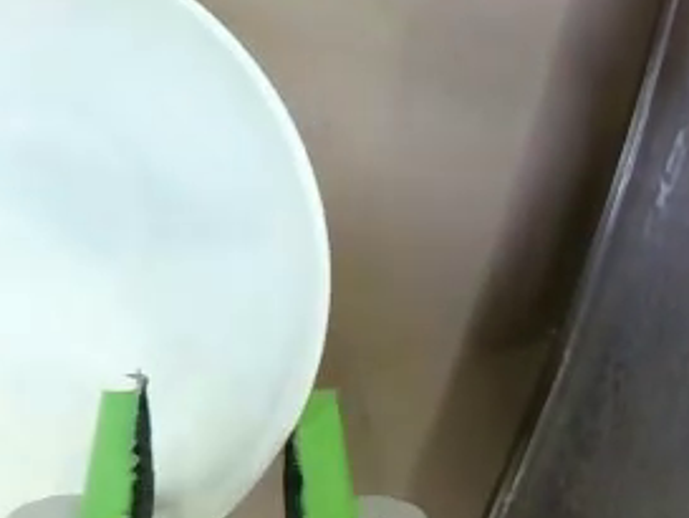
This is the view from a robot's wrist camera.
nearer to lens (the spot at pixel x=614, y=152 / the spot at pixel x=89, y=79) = the spot at pixel x=89, y=79
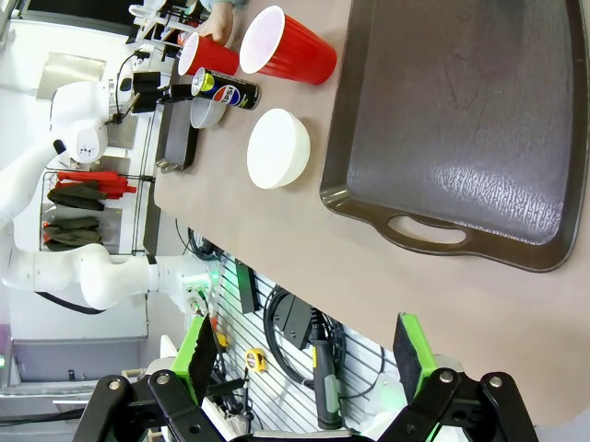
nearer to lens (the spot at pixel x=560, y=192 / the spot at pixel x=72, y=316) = the spot at pixel x=560, y=192
